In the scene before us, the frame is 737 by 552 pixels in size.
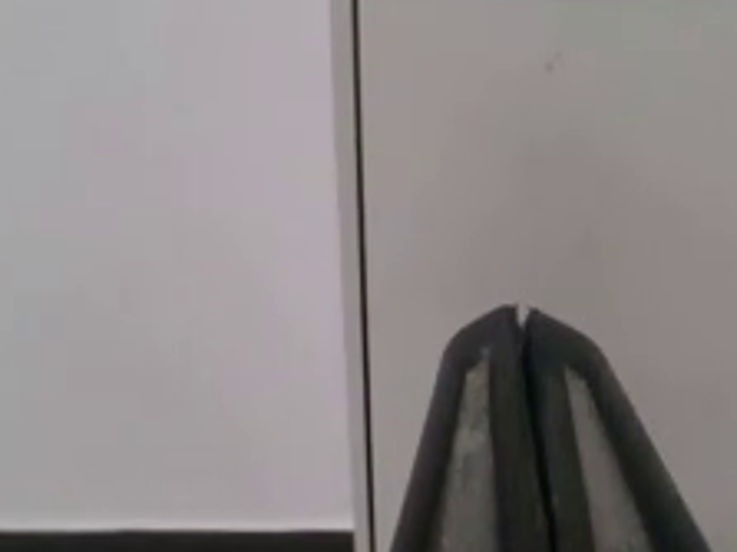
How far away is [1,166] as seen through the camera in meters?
0.93

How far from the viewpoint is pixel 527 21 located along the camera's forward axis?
1.682ft

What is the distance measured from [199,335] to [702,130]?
603 mm

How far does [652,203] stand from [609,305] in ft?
0.23

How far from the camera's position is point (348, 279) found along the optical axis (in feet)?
1.92

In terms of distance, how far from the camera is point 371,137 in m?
0.55

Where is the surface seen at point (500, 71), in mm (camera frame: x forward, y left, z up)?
(527, -64, 96)

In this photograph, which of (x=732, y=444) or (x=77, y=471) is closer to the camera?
(x=732, y=444)

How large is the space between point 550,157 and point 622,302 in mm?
111

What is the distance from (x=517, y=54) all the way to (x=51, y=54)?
1.556ft

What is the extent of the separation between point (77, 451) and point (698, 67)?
0.82 metres

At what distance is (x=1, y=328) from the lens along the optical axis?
3.409 feet

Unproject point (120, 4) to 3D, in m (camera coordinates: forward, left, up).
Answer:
(0.846, 0.184, 0.199)

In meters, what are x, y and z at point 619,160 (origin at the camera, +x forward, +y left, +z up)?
(0.561, -0.130, 0.059)

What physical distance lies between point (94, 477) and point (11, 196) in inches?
14.00

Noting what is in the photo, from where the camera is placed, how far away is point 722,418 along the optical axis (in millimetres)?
680

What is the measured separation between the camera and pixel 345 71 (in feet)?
1.72

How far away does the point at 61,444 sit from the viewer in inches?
44.60

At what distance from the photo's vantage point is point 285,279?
0.99 metres
